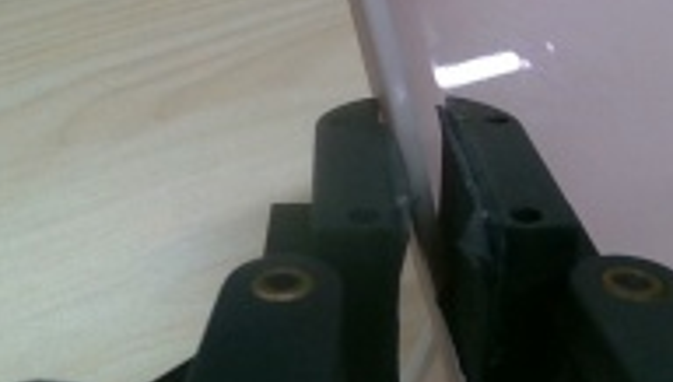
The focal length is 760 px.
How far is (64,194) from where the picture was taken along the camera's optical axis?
0.254 metres

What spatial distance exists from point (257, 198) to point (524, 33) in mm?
128

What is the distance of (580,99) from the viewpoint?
0.540ft

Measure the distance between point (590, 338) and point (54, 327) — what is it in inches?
8.33

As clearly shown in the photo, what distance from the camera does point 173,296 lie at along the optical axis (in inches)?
10.01

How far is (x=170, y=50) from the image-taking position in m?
0.268

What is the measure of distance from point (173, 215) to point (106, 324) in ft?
0.133

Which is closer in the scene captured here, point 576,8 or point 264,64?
point 576,8

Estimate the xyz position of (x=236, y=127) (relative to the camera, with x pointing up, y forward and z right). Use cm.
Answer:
(2.3, 26.7, -3.5)

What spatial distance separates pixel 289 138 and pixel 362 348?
19.1 centimetres

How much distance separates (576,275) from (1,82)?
0.761 feet

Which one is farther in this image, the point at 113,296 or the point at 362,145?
the point at 113,296

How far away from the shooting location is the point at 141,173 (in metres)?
0.259

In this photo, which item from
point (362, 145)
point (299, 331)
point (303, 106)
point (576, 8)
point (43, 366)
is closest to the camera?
point (299, 331)

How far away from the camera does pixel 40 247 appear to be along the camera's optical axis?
0.250 m

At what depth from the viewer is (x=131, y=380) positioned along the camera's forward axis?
0.248m

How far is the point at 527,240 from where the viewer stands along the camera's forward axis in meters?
0.078

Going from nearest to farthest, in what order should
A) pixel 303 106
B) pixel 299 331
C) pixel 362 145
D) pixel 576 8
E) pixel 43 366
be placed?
pixel 299 331 < pixel 362 145 < pixel 576 8 < pixel 43 366 < pixel 303 106

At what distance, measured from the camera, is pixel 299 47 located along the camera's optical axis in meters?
0.276

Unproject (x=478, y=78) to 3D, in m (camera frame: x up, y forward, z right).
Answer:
(0.024, 0.161, 0.030)

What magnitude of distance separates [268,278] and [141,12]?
216 millimetres

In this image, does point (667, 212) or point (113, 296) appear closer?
point (667, 212)

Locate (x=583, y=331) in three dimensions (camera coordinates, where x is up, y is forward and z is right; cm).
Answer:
(-1.3, 7.2, 2.3)
